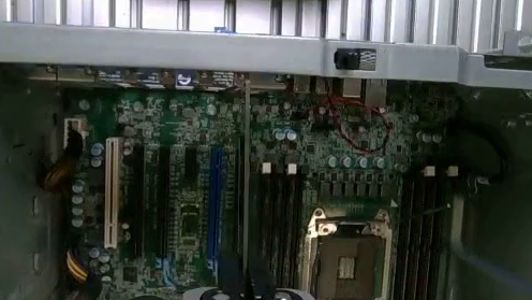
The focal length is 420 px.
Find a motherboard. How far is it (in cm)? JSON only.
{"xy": [157, 202], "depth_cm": 34.3}
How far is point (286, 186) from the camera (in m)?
0.346
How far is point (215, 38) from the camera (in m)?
0.186
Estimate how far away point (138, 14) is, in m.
0.348
